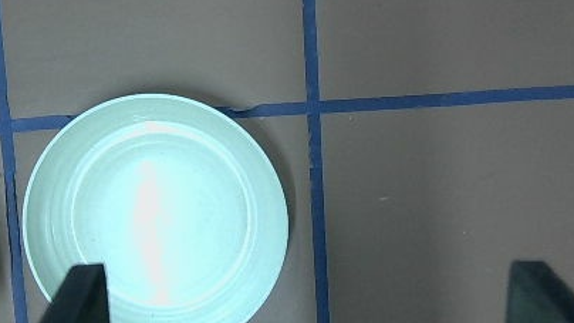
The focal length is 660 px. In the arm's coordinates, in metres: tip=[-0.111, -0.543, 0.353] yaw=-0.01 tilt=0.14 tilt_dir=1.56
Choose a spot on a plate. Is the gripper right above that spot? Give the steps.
Plate: at (154, 188)
Spot straight below the gripper: (285, 137)
Error right in the picture ~ -0.101 m
Error up in the picture ~ -0.038 m
Picture right, in the arm's axes = (cos(yaw), sin(yaw)) = (cos(-0.01), sin(-0.01)) = (1.000, -0.010)
Picture up, in the arm's axes = (-sin(yaw), cos(yaw)) = (0.010, 1.000)
Move = error right * picture right + error up * picture up = -0.101 * (1.000, -0.010) + (-0.038) * (0.010, 1.000) = (-0.101, -0.037) m
Target = tip + move = (-0.111, -0.543) + (-0.101, -0.037) = (-0.212, -0.580) m
Length of the move = sqrt((-0.101)**2 + (-0.037)**2) = 0.108 m
Lined up (within 0.02 m)? 0.108 >= 0.02, so no
